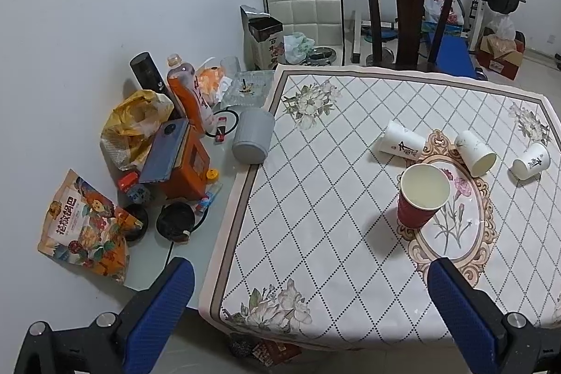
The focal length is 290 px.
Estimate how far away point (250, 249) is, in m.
0.522
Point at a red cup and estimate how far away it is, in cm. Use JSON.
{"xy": [423, 184], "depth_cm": 45.3}
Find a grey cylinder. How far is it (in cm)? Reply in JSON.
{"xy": [254, 134], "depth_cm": 59.2}
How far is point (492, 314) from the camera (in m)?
0.068
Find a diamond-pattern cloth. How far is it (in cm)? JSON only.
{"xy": [318, 226], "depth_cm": 53.8}
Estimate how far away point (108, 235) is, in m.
0.452
